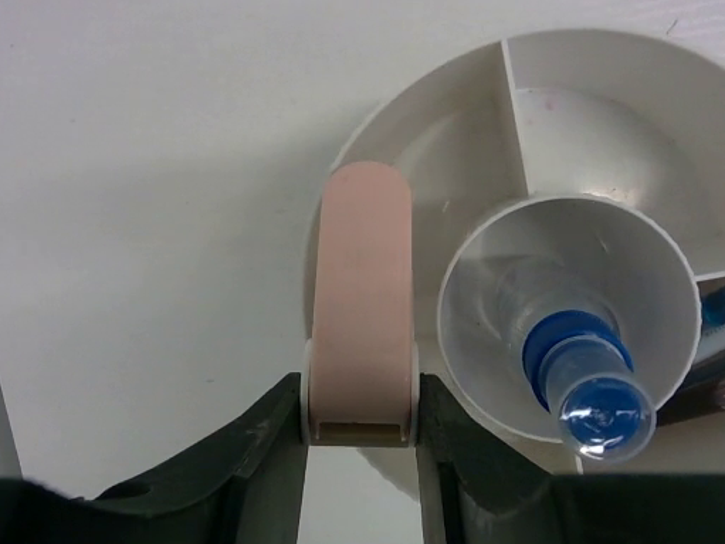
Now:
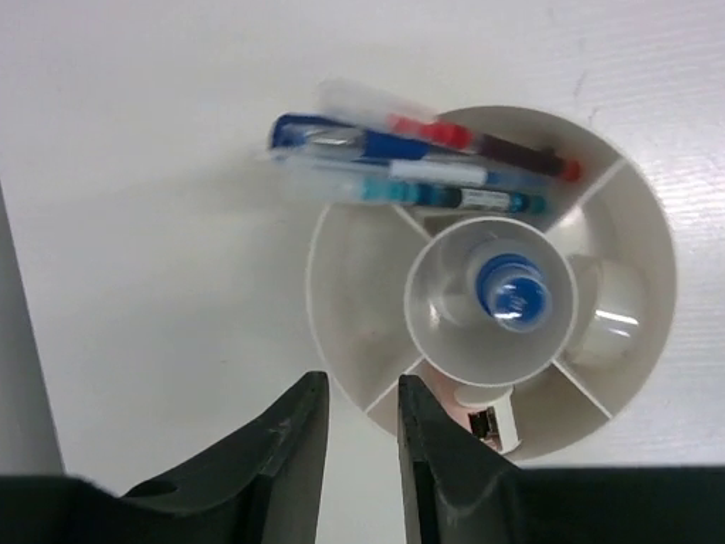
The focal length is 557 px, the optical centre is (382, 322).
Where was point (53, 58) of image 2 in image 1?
out of view
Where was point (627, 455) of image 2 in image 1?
hidden
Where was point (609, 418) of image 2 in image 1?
hidden
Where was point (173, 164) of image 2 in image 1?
[146, 132]
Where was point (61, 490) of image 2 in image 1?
on the gripper
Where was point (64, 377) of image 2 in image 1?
[24, 387]
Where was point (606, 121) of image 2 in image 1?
hidden
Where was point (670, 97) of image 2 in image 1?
out of view
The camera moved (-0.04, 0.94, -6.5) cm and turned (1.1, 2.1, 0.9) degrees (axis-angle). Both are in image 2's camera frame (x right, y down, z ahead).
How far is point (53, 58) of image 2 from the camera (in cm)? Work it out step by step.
Match in image 1: out of view, so can't triangulate
Depth by eye ~ 32.2 cm
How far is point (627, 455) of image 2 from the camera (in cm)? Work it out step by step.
Match in image 1: hidden, so can't triangulate
Depth by eye ~ 31.9 cm
